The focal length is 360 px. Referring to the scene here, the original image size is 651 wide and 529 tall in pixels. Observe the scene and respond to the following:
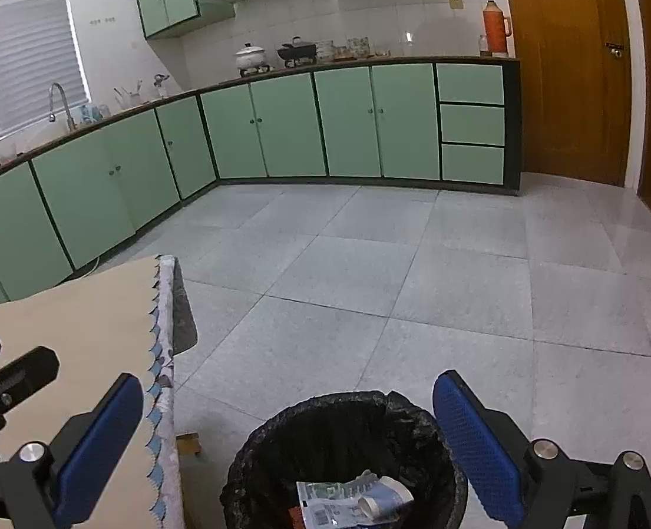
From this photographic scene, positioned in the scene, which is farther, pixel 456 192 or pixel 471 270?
pixel 456 192

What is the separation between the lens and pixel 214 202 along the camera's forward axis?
241.4 cm

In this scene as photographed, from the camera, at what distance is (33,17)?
139.4cm

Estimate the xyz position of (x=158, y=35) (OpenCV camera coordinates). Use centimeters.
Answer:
(-133.6, -193.9, 233.6)

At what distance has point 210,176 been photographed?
2.629 m

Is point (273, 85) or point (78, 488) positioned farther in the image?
point (273, 85)

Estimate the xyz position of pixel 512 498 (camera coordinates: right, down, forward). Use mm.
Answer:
(47, 55, 65)

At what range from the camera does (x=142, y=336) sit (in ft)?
1.409

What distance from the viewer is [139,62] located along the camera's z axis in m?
2.335

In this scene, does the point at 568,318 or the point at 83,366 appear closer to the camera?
the point at 83,366

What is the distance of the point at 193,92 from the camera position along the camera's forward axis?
231.2cm

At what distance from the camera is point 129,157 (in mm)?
1915

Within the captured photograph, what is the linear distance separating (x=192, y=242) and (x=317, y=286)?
88.1 centimetres

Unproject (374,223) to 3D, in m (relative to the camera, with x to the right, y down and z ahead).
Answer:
(0.242, -0.201, 1.771)

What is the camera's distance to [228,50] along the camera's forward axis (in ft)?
8.573

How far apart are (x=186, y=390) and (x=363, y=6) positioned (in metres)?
2.554

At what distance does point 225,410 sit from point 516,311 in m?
0.978

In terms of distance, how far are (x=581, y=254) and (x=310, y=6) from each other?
7.801 ft

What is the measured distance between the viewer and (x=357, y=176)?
224.1cm

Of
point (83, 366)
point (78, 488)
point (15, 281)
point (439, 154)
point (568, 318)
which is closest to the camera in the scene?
point (78, 488)

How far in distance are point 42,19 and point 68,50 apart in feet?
1.160

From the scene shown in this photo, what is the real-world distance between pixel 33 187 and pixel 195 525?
5.702 feet

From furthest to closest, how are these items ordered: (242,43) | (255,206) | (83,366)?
(242,43), (255,206), (83,366)
